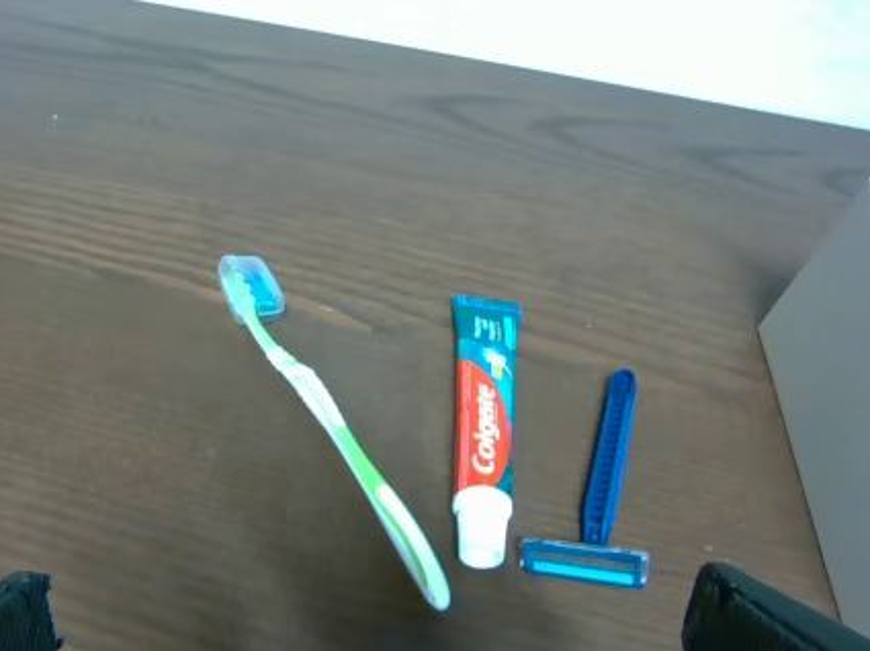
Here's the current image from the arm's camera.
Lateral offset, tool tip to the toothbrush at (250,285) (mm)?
It's 50 millimetres left.
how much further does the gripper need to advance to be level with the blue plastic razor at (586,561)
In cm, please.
11.6 centimetres from the fingertips.
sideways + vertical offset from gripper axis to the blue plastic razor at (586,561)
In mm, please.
You'd move 84 millimetres right and 97 millimetres down.
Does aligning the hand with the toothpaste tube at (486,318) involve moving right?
Yep.
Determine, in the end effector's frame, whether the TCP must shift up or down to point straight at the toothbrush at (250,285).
In the end effector's frame, the vertical direction toward the toothbrush at (250,285) is down.
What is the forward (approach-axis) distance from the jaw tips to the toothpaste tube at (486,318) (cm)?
Something like 22.5 centimetres.
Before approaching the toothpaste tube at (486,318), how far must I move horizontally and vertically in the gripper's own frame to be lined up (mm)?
The gripper should go 62 millimetres right and 45 millimetres down.
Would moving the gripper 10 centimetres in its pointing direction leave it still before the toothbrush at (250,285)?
Yep.
